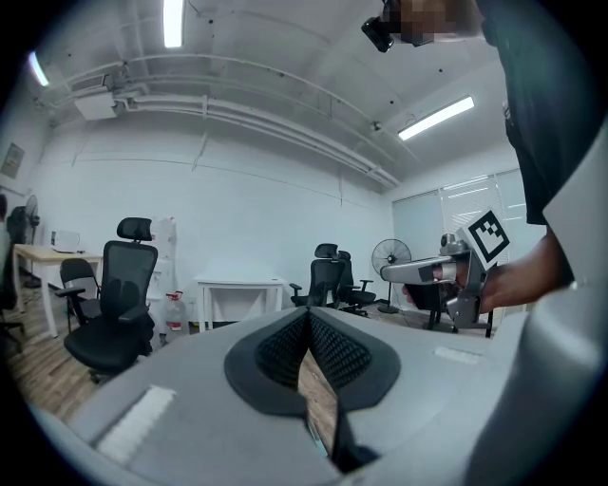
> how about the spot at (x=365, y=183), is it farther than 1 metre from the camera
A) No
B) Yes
B
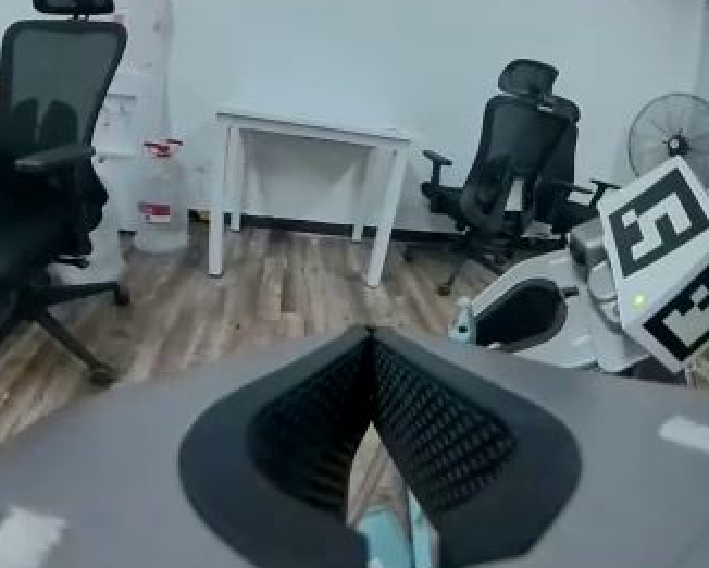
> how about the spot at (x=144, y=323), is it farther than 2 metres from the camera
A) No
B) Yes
A
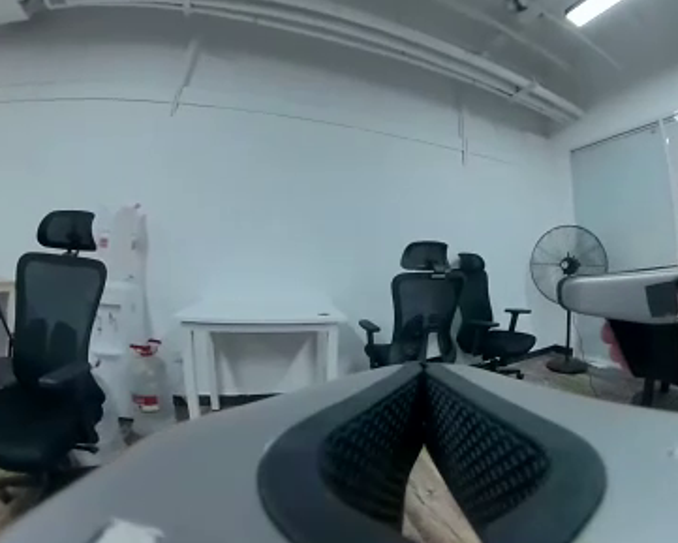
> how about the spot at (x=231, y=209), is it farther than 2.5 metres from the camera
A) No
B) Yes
A
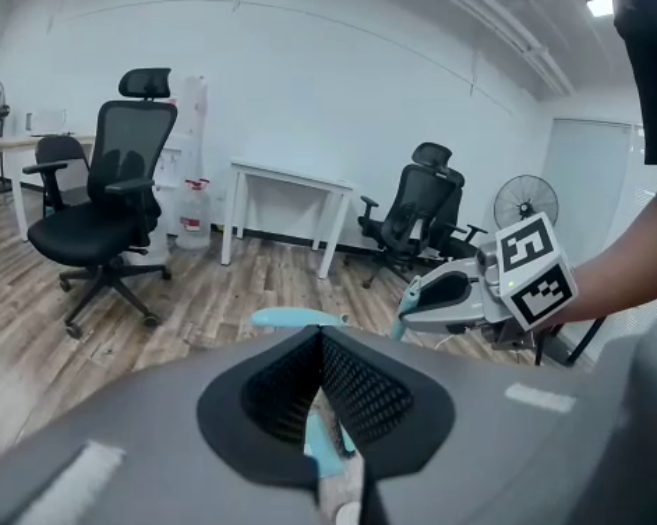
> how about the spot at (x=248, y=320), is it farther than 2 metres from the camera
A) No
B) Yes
A
